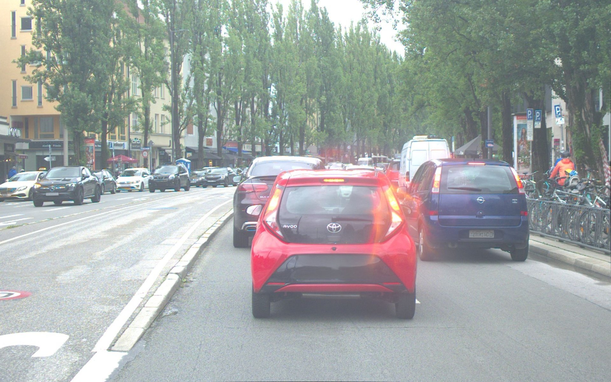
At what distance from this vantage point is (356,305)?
10539 mm

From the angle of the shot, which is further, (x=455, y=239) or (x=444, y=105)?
(x=444, y=105)

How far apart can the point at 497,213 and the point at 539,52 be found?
945 inches

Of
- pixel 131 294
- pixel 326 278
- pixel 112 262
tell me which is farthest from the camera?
pixel 112 262

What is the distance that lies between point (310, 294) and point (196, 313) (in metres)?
1.59

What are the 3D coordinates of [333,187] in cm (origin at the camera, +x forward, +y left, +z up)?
(1054, -29, -1)

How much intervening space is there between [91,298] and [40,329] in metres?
2.13

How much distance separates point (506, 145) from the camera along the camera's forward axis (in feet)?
186

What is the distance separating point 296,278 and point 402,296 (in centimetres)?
104

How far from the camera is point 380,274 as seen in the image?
10298mm

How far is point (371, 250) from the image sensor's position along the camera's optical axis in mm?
10279

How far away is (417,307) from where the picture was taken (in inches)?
410

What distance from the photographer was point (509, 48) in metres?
36.8

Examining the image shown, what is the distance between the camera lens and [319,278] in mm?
10268

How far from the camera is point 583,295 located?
12913mm

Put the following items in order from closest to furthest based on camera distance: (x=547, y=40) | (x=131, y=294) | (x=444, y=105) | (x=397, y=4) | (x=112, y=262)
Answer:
(x=131, y=294) < (x=112, y=262) < (x=547, y=40) < (x=397, y=4) < (x=444, y=105)

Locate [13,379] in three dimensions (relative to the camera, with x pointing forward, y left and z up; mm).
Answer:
(7769, 2069, -1365)

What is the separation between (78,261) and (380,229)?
6.83 meters

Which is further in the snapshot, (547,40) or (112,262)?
(547,40)

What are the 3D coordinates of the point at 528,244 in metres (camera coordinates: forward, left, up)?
(16.26, -3.35, -0.84)

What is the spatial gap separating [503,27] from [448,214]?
22.1 metres

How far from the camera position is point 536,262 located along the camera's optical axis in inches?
650

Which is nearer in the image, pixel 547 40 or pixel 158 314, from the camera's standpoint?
pixel 158 314
